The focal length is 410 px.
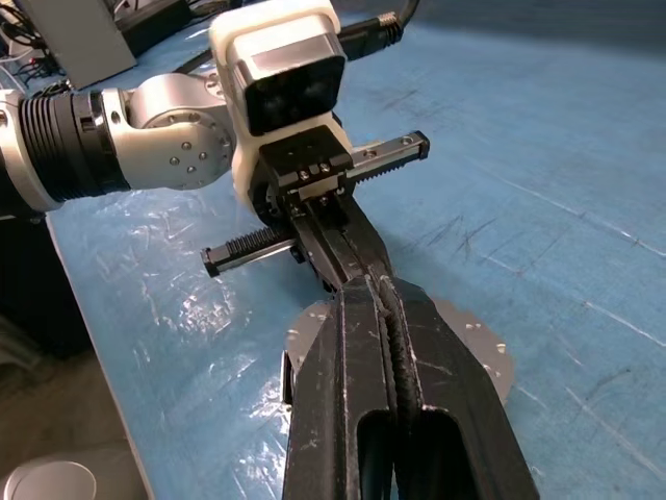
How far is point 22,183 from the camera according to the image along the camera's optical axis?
0.21 meters

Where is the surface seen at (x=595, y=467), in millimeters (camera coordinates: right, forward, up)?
(113, 172, -91)

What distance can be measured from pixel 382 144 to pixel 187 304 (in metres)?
0.18

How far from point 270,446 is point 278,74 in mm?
173

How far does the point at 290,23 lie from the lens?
149mm

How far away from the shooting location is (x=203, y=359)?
0.838ft

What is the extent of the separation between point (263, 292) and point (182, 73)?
14.7 cm

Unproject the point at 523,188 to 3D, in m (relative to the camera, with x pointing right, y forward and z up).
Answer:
(0.148, 0.308, 0.048)

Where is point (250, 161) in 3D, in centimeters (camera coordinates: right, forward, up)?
(-3.7, 19.7, 4.3)

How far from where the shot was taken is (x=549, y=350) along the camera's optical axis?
21.3cm

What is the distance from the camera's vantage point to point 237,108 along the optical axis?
171 millimetres

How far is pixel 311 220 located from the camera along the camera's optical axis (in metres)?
0.19

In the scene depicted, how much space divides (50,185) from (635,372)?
12.43 inches

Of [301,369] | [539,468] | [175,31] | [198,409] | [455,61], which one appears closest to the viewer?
[301,369]

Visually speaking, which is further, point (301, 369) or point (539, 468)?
point (539, 468)

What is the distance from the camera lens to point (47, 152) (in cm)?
21.3

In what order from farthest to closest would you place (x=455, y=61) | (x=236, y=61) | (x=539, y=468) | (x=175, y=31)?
(x=175, y=31)
(x=455, y=61)
(x=539, y=468)
(x=236, y=61)

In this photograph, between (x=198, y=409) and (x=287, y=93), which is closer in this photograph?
(x=287, y=93)

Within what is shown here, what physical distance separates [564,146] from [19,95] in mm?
379

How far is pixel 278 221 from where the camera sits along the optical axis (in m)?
0.21

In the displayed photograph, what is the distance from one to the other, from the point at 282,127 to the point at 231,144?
7.6 cm

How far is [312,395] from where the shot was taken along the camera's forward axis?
0.211 feet

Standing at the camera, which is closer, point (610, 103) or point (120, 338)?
point (120, 338)
